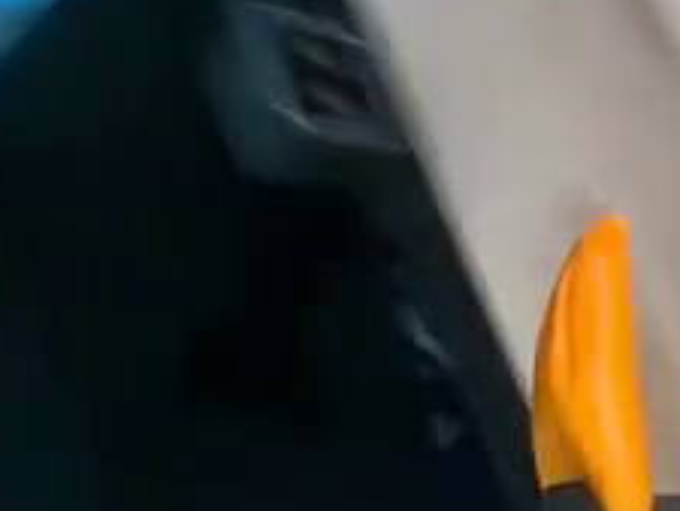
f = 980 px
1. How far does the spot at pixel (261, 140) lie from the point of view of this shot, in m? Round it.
0.30 m or so.
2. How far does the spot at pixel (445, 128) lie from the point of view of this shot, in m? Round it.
0.32 m or so.
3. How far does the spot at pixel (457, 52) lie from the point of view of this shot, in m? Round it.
0.32 m or so.
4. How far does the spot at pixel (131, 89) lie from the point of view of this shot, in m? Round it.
0.44 m or so.
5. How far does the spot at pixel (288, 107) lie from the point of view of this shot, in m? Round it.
0.30 m or so.
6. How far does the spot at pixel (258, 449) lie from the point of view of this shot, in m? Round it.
0.38 m or so.
